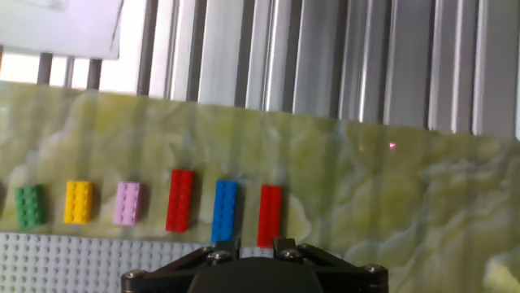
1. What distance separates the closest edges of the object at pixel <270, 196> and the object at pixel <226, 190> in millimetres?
19
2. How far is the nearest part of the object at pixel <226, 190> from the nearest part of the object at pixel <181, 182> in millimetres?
18
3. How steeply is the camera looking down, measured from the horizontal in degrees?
86
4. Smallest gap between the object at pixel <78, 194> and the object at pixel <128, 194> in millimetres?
18
